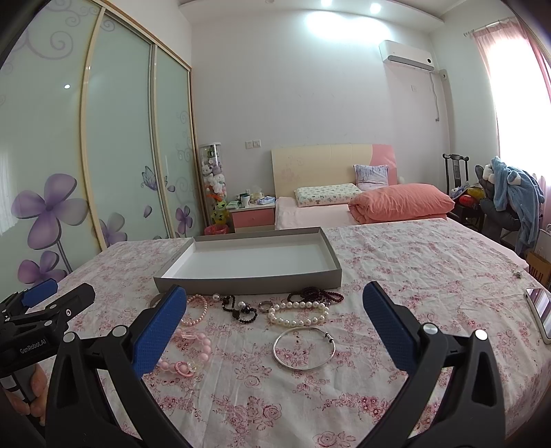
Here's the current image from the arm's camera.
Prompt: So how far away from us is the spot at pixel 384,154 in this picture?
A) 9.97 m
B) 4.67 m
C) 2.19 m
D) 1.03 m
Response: C

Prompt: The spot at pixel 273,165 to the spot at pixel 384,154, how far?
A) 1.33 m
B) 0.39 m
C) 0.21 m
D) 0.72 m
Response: A

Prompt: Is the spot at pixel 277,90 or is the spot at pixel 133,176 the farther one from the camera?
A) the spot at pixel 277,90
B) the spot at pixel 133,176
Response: A

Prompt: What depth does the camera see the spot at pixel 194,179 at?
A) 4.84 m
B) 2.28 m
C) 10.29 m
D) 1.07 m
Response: B

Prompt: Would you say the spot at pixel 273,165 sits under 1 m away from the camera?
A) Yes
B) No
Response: B

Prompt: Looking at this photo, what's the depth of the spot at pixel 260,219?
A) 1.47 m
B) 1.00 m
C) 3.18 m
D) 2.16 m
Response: D

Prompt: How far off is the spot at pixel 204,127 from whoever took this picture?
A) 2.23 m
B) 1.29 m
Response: A

